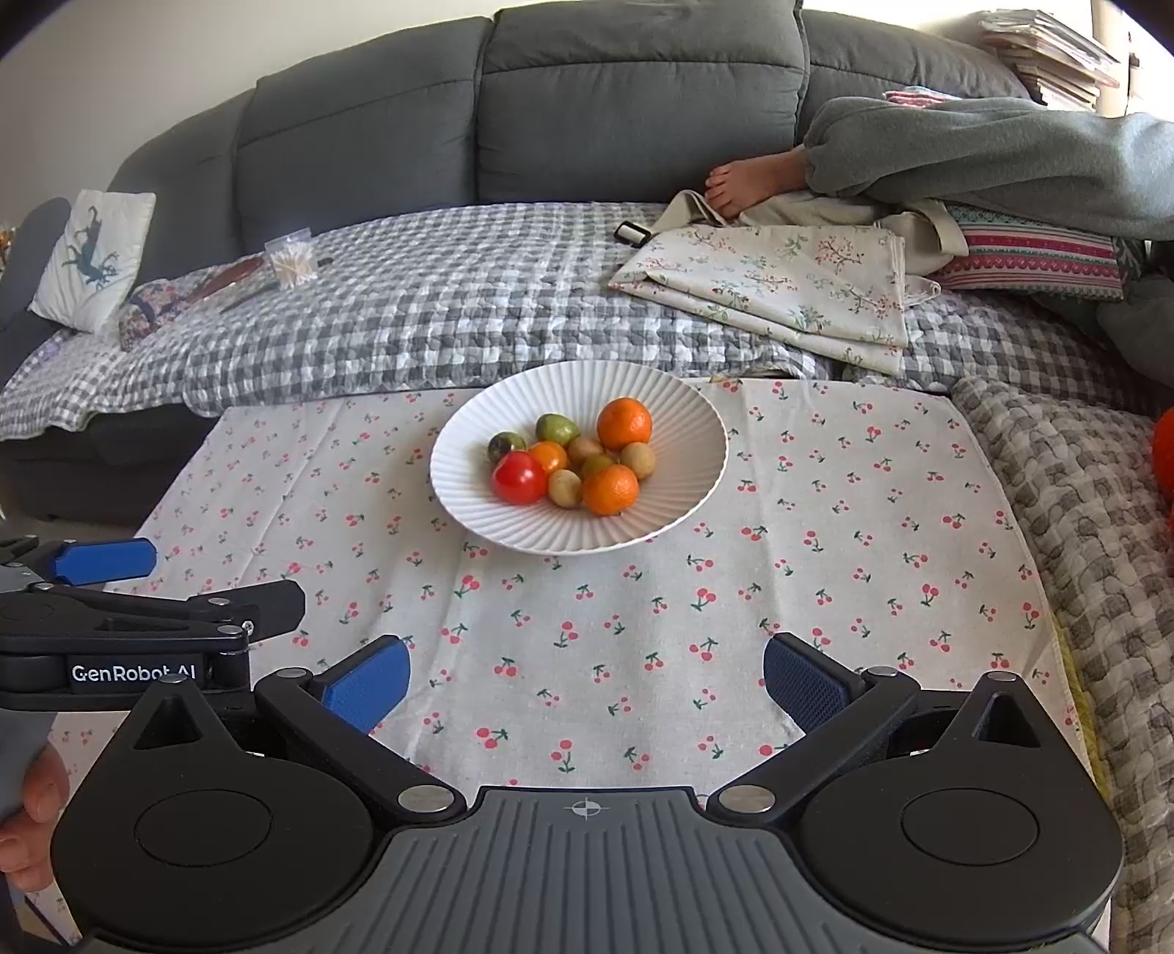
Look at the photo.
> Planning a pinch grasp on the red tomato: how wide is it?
Something like 1.5 inches.
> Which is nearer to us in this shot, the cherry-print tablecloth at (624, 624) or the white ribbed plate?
The cherry-print tablecloth, it seems.
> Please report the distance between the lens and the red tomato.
The depth is 14.6 inches.
